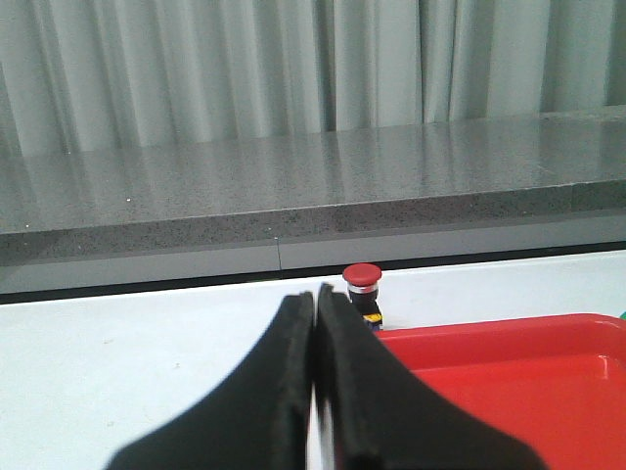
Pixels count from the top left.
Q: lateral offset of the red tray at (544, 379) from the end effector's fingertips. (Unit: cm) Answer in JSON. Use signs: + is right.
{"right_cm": 20.0}
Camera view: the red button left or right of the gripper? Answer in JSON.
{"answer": "right"}
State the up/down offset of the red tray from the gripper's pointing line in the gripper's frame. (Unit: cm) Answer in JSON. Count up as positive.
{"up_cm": -20.4}
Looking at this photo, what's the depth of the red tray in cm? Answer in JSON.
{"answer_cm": 41.4}
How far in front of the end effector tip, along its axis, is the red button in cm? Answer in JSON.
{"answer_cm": 32.1}
